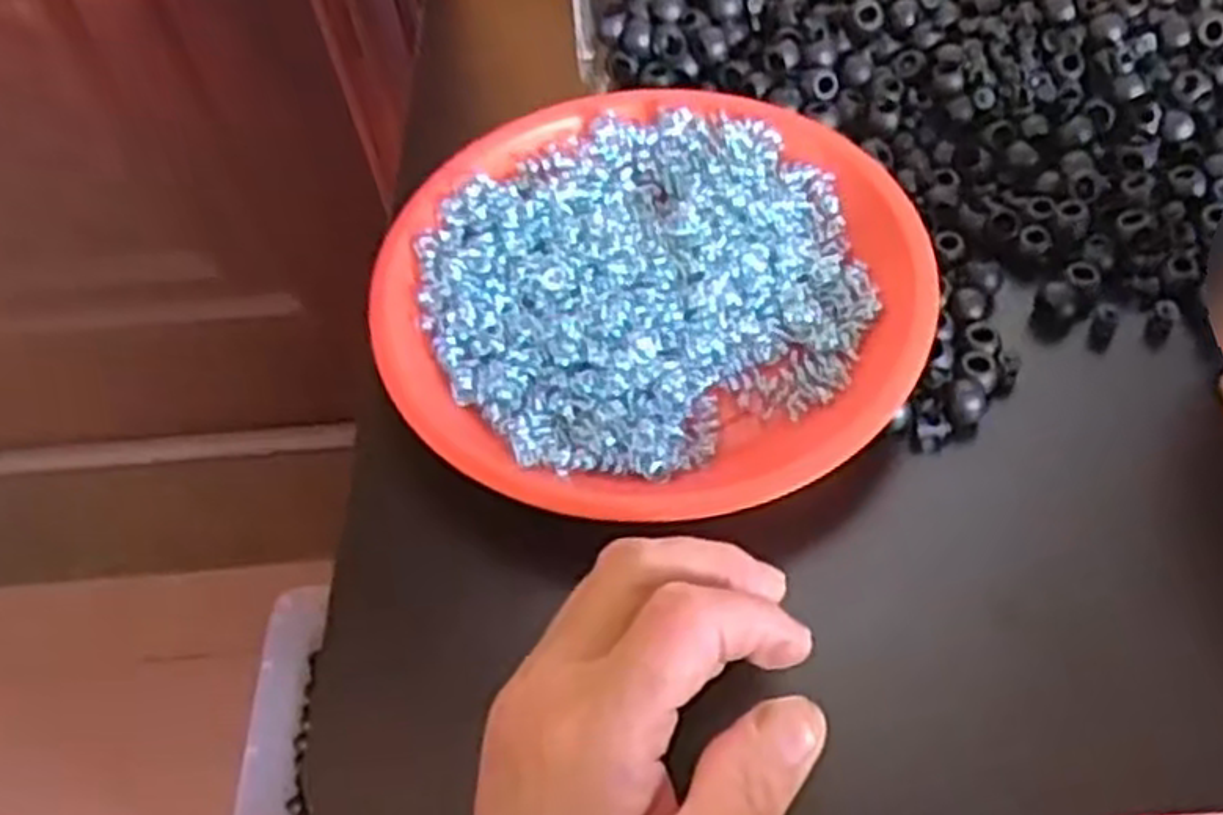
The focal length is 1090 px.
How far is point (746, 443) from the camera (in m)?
0.387
